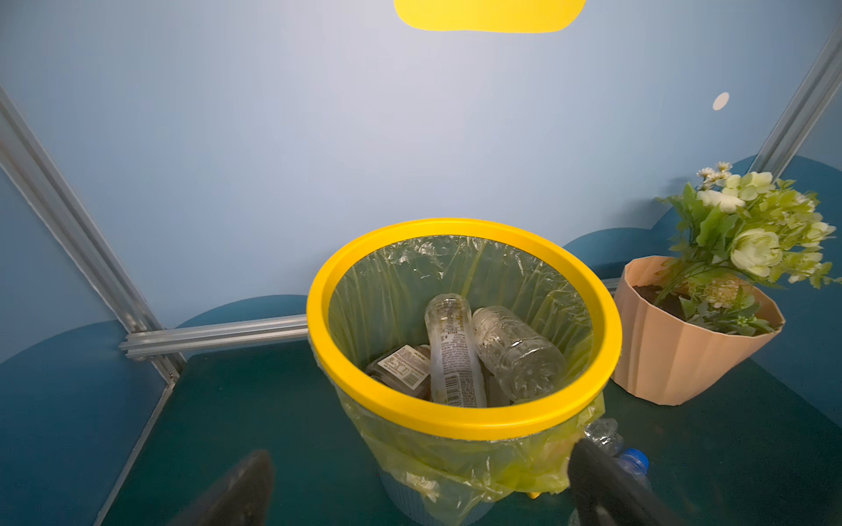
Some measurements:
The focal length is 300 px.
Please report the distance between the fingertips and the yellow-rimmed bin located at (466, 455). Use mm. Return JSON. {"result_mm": 114}
